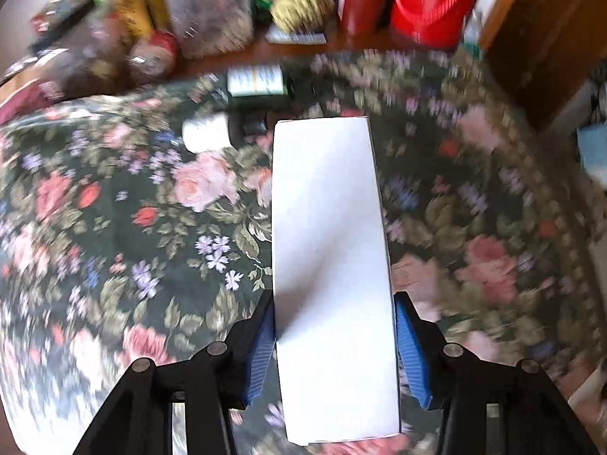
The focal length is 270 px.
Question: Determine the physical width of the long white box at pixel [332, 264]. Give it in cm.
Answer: 4.9cm

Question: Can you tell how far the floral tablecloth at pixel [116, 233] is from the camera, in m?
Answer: 0.164m

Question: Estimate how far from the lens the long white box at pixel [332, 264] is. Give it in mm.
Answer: 111mm

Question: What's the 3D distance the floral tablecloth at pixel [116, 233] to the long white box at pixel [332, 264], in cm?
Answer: 18.2cm

